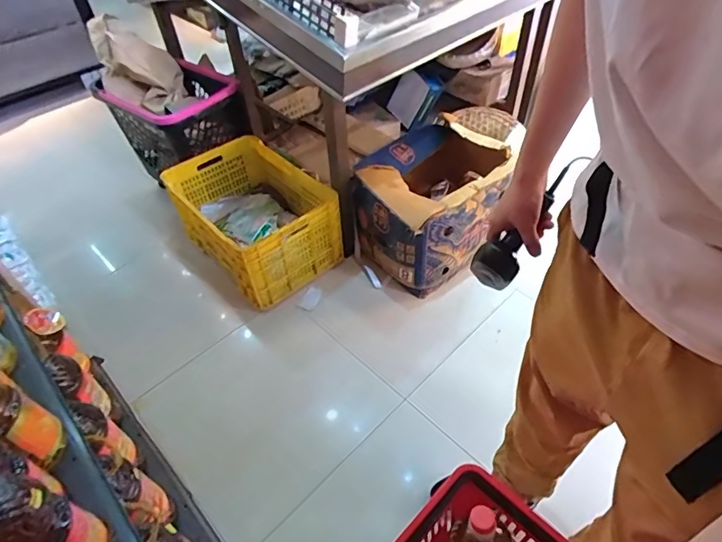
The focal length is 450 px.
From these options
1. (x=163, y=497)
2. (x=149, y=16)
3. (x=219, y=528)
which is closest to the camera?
(x=163, y=497)

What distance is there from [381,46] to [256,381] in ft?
3.68

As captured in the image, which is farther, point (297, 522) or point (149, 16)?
point (149, 16)

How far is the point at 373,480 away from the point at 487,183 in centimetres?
103.4

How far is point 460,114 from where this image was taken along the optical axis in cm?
221.0

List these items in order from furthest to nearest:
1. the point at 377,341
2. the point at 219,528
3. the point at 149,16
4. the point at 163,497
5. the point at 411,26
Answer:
the point at 149,16, the point at 377,341, the point at 411,26, the point at 219,528, the point at 163,497

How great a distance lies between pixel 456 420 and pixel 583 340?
0.97 meters

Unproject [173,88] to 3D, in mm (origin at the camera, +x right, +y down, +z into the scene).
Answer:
(-860, -834, 2064)

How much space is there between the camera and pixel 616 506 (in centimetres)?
62.5

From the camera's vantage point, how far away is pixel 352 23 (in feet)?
3.81

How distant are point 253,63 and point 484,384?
1.88 m

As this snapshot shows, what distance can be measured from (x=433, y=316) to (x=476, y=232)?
1.152 ft

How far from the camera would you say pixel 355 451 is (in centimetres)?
132.7

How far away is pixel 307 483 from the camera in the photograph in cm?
126.5

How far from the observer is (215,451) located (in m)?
1.34

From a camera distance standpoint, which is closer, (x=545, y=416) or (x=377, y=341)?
(x=545, y=416)

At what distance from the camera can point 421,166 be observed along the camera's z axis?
186.4cm

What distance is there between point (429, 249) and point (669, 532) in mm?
1081

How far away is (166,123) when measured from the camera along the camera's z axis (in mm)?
1694

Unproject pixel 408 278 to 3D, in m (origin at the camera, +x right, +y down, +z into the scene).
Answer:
(0.176, 0.026, 1.679)

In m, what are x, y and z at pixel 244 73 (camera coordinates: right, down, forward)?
(-0.465, -0.791, 1.802)

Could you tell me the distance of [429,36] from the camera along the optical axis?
145.1 centimetres

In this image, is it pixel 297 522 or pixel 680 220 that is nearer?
pixel 680 220
